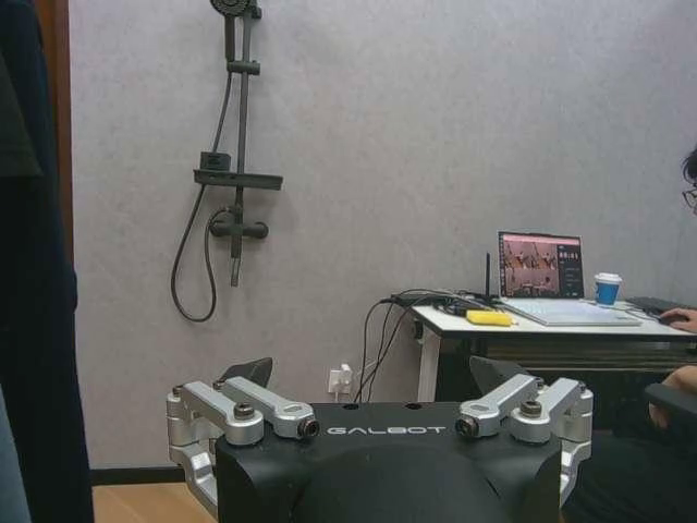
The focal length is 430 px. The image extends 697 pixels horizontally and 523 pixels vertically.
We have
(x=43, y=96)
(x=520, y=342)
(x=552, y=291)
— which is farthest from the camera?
(x=552, y=291)

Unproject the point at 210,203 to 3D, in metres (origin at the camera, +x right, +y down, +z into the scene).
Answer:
(-0.477, -0.218, 1.455)

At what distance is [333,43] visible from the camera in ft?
4.81

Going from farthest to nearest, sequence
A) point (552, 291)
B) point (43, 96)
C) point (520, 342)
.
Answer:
point (552, 291), point (520, 342), point (43, 96)

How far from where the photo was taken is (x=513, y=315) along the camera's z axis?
131.7 centimetres

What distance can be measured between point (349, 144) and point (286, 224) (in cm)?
36.0

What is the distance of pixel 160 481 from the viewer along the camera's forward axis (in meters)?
1.54

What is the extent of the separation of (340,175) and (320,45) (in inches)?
17.51

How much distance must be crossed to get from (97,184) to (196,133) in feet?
1.19

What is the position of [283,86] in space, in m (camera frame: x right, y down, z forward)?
(-0.230, -0.616, 1.457)

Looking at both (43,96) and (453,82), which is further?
(453,82)

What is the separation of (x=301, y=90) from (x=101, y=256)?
0.87 m

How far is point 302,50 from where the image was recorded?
57.16 inches

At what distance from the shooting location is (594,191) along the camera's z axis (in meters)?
1.70

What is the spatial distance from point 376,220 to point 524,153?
2.073 ft

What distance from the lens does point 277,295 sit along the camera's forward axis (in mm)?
1541

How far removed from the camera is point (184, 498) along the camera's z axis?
1.47m

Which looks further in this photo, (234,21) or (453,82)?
(453,82)

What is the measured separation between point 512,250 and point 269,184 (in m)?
0.84

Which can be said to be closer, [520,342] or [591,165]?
[520,342]

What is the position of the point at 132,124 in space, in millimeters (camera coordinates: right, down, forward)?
(-715, -466, 1392)

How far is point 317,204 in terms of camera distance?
152.6 cm

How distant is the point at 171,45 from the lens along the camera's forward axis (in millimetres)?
1382
